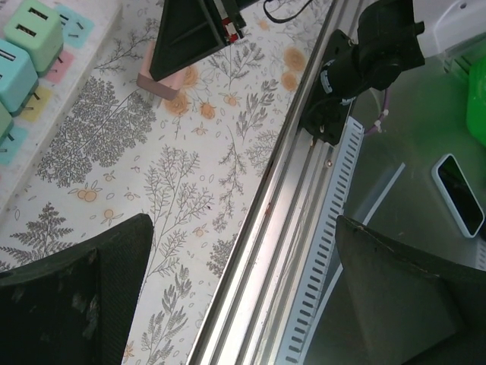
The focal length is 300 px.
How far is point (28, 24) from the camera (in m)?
0.223
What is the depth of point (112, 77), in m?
0.320
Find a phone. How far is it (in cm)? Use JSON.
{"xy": [460, 194], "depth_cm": 57.1}
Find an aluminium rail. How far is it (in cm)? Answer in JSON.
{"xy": [288, 198], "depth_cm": 39.6}
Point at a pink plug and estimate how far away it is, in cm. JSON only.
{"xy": [156, 80], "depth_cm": 29.5}
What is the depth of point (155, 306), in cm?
29.9
